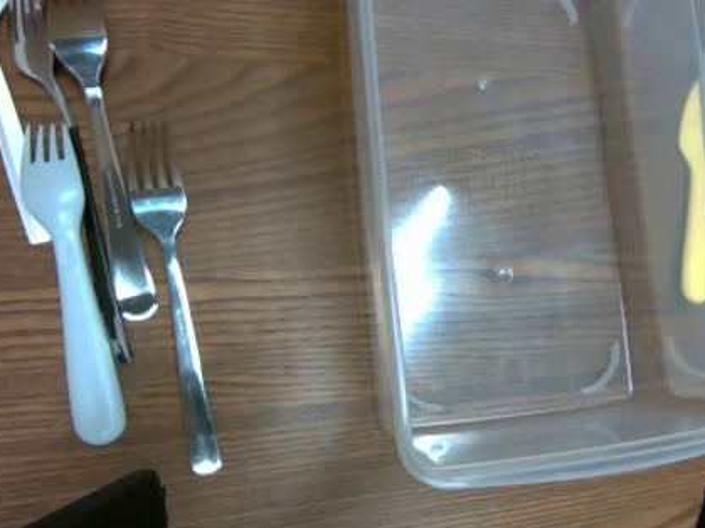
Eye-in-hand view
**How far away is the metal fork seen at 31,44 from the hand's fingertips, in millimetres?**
309 millimetres

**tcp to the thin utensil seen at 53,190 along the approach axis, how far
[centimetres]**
18.4 centimetres

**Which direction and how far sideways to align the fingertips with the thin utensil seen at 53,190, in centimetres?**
left: 18.1 centimetres

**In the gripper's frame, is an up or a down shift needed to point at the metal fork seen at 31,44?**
up

